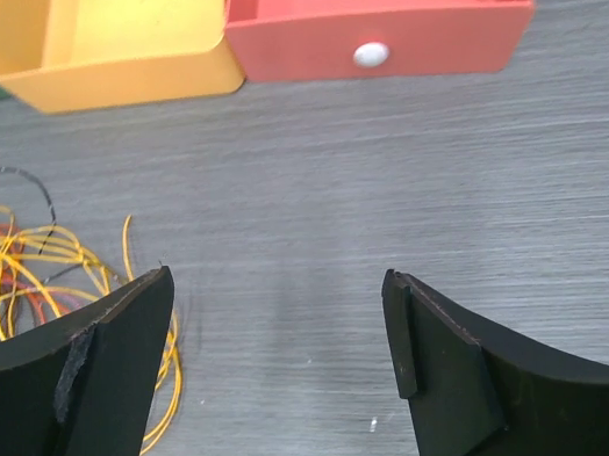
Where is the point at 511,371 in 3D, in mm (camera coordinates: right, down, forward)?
(32, 23, 72)

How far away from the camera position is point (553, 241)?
0.946ft

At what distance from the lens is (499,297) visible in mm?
285

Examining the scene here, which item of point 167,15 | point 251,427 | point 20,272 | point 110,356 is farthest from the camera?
point 167,15

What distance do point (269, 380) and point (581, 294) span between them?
199mm

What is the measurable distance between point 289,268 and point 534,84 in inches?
8.20

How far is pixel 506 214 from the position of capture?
0.297m

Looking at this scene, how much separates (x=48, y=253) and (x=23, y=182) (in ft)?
0.217

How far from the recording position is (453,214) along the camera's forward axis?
30.1 centimetres

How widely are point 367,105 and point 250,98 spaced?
0.088 meters

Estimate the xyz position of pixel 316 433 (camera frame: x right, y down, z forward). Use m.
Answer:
(0.007, 0.128, 0.281)

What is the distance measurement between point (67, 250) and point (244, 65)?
0.189 metres

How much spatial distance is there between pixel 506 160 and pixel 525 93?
5.1cm

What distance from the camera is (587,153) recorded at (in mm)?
298

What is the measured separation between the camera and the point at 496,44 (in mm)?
289

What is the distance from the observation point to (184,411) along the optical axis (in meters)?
0.294

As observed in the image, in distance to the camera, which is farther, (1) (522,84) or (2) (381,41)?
(1) (522,84)

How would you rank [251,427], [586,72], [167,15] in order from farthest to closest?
1. [167,15]
2. [586,72]
3. [251,427]

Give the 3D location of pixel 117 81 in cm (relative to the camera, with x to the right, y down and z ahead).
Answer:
(-13.4, -10.5, 31.9)

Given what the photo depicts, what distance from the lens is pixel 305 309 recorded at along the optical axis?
11.80 inches

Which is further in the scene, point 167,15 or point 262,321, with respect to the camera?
point 167,15

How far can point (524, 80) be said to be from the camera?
1.036 ft

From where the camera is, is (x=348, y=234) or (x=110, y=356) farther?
(x=348, y=234)
